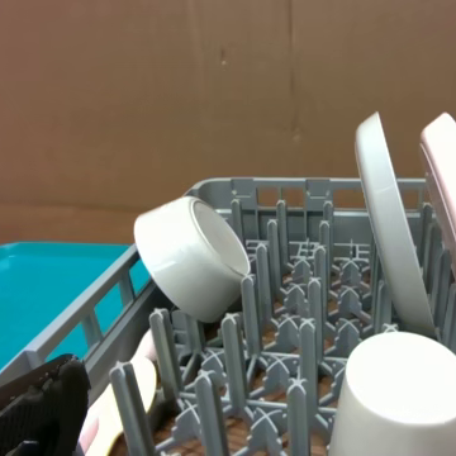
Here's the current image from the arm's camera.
the white plate at pixel (381, 195) left-right offset relative to the gripper (millimetres; use signs: + is right): 64
forward reach from the jaw tips to the white plate at pixel (381, 195) (millimetres): 174
